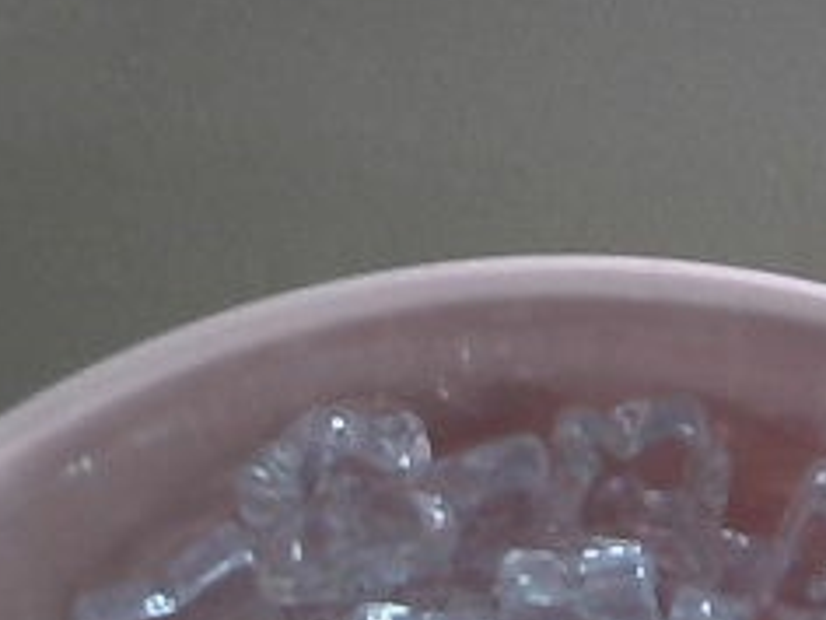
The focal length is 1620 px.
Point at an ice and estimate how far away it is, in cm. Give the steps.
Location: (348, 523)
Endpoints: (252, 531), (426, 479)
Span in pixels = sqrt((426 - 252)^2 + (531 - 479)^2) = 182 px
Real span ≈ 2.2 cm
Depth = focal length * real span / span in pixels = 1620 * 2.2 / 182 = 19.6 cm
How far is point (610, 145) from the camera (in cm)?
24.8
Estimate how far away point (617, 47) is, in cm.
24.9
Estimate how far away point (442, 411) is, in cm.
19.6
